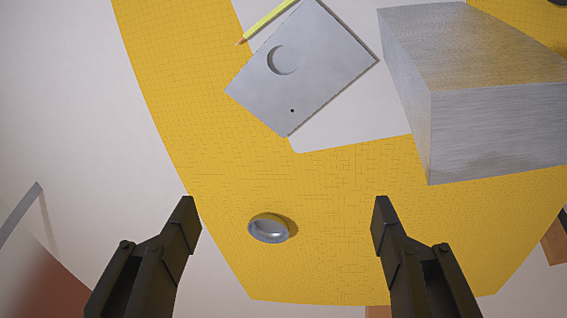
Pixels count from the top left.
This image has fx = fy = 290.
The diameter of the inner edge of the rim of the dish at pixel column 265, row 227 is 3.3 inches.
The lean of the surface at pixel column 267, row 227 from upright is 89°.
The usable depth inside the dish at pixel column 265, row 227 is 0.8 inches.
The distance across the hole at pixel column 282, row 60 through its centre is 1.7 inches.
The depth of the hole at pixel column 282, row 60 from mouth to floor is 0.3 inches.
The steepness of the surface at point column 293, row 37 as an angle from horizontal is 0°.
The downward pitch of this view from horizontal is 49°.
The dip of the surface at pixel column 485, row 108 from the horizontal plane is 0°.
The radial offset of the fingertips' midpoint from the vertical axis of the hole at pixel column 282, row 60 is 2.1 inches.
